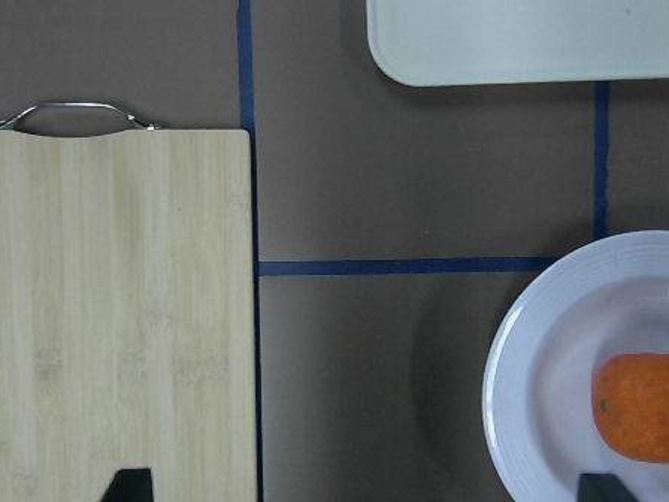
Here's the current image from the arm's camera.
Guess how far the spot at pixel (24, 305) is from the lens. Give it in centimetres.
Roughly 46.6 centimetres.
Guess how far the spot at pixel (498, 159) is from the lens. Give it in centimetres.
Roughly 48.4 centimetres.
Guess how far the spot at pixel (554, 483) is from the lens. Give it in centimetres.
Roughly 47.0 centimetres.
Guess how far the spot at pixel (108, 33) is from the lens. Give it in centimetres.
Roughly 46.9 centimetres.
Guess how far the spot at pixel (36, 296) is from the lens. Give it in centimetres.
Roughly 46.6 centimetres.
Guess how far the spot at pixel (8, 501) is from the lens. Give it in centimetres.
Roughly 47.0 centimetres.
